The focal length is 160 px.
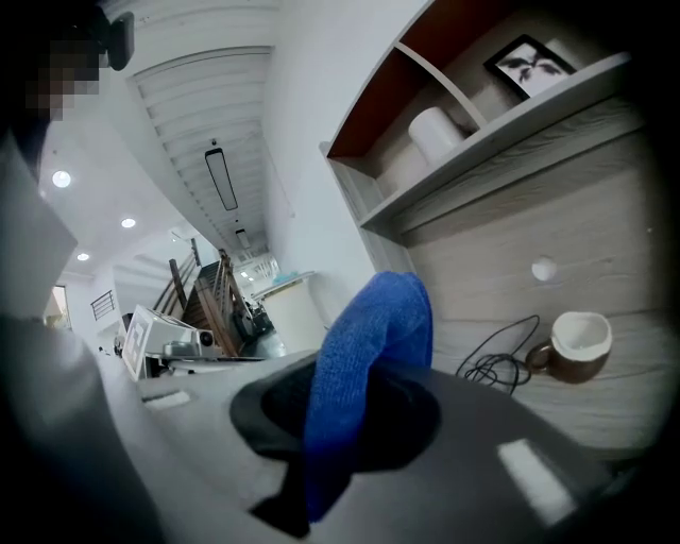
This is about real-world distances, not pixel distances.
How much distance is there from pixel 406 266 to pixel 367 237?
0.145m

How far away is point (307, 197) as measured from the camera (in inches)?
39.53

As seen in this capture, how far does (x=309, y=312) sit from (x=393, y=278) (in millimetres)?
1015

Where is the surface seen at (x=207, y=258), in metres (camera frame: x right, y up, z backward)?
(-4.061, 0.421, -4.037)

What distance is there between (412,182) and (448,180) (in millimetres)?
105

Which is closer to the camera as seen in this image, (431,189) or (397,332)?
(397,332)

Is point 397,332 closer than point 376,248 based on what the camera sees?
Yes

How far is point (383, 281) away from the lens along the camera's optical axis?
96 mm

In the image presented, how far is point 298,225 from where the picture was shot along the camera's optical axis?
1400mm

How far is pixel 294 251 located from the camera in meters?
1.805

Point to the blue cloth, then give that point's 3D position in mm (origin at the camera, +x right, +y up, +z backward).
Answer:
(366,350), at (12, -37, -70)

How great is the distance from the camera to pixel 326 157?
37.8 cm

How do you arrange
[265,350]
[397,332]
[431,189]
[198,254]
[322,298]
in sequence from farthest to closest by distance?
1. [198,254]
2. [265,350]
3. [322,298]
4. [431,189]
5. [397,332]

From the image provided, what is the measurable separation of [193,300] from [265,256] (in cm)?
235.3

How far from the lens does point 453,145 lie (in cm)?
17.1

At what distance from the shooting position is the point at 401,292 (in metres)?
0.090

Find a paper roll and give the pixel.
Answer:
(438, 132)

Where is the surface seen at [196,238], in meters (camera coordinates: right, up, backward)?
(-4.559, 1.070, -3.954)

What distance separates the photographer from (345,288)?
1.038 metres
